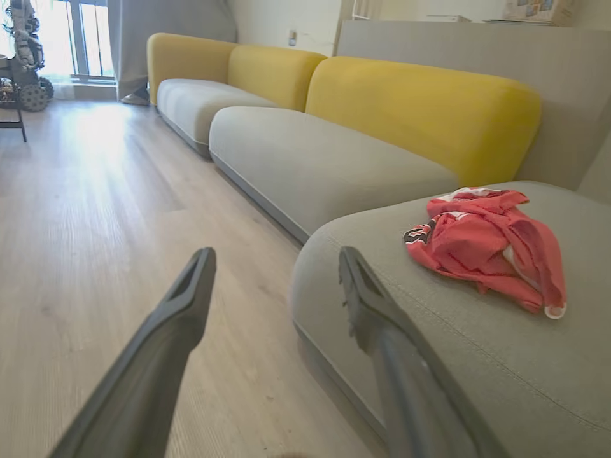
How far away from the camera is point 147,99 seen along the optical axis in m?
2.789

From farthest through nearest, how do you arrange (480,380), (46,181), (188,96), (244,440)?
1. (188,96)
2. (46,181)
3. (244,440)
4. (480,380)

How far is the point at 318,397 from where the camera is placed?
669mm

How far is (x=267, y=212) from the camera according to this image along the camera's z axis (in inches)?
50.05

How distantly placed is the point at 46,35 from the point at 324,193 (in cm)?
323.6

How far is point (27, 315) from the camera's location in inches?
27.34

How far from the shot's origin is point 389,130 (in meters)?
1.415

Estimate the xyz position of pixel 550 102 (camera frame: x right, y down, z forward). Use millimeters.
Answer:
(934, -482, 1195)

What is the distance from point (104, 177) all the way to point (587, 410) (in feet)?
5.594

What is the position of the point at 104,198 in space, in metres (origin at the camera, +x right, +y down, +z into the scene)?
(-0.839, -0.126, 1.234)

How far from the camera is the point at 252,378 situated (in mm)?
678

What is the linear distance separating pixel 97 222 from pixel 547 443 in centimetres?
128.8

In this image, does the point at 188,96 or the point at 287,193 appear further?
the point at 188,96

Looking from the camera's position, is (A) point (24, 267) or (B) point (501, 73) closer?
(A) point (24, 267)

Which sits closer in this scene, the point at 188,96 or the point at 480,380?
the point at 480,380

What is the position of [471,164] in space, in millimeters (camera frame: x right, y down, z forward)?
(608, -238, 1168)

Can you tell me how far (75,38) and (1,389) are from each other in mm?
3437

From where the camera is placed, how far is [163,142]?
1994mm

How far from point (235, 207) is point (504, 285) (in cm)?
110.7

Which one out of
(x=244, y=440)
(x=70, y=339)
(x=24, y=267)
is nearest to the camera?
(x=244, y=440)

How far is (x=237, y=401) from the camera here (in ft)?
2.053

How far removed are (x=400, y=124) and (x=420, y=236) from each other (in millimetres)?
990

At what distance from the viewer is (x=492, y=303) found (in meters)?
0.452
